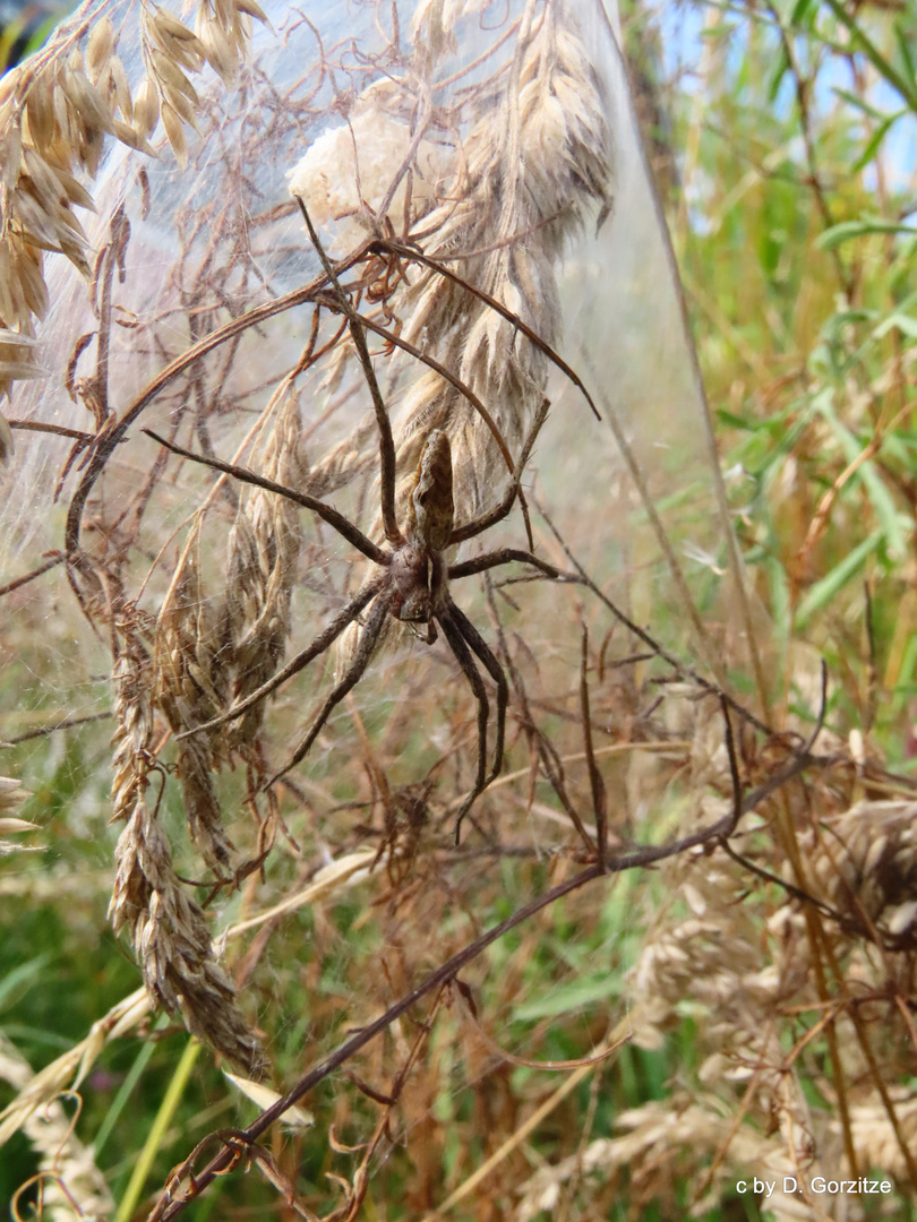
In the real world, how wide is the spider at pixel (x=399, y=569), in centimetres? Leave out the unit. -> 2.7
Okay, and how long is the spider at pixel (x=399, y=569), in centimetres? Leave out the unit. -> 4.3
How far does the spider at pixel (x=399, y=569) lie from the point of view of this shot, in centimetres? Leave out the unit. -> 8.3
